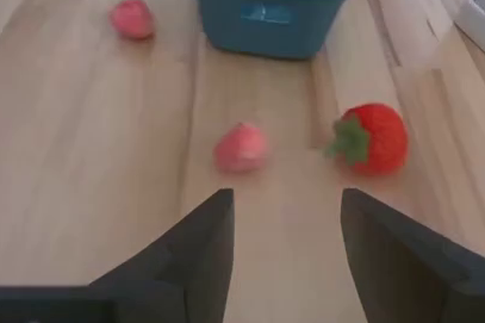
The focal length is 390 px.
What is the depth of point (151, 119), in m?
0.233
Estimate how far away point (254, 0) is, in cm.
22.7
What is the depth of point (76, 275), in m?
0.174
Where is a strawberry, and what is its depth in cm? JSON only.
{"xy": [373, 138], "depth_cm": 19.9}
